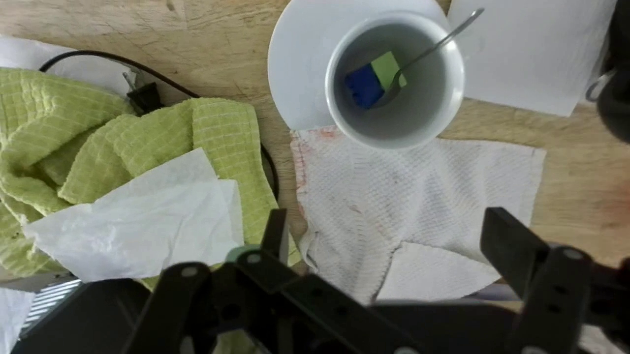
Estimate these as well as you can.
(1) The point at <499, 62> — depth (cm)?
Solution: I'd estimate 33.8 cm.
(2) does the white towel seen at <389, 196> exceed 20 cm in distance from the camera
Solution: yes
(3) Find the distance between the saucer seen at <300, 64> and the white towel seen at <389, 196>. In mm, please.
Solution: About 148 mm apart.
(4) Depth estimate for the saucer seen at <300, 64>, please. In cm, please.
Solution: The depth is 33.6 cm.
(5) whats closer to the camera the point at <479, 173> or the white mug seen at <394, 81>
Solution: That would be the white mug seen at <394, 81>.
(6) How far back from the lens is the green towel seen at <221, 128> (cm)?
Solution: 33.8 cm, roughly.
